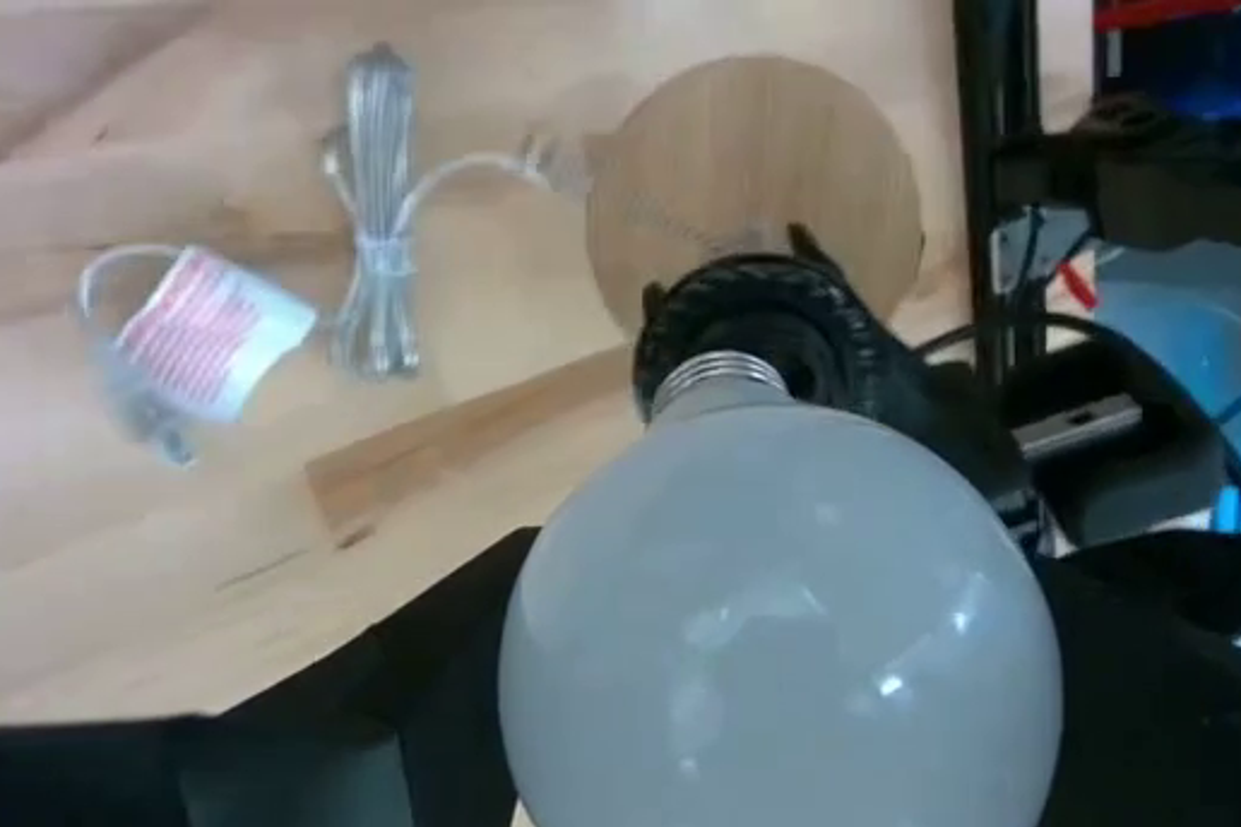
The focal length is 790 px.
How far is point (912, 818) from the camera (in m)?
0.070
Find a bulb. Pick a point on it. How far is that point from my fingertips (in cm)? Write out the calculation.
Where the fingertips would meet: at (772, 563), depth ≈ 10.9 cm
Bulb: at (782, 688), depth ≈ 7.0 cm
Forward = object depth − fingertip depth = 7.0 − 10.9 = -3.9 cm
Right of the fingertips ≈ -0.3 cm
Down from the fingertips ≈ 0.5 cm
Total distance = √(forward² + right² + down²) = √((-3.9)² + (-0.3)² + 0.5²) = 3.9 cm
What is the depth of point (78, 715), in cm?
32.0
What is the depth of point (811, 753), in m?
0.070
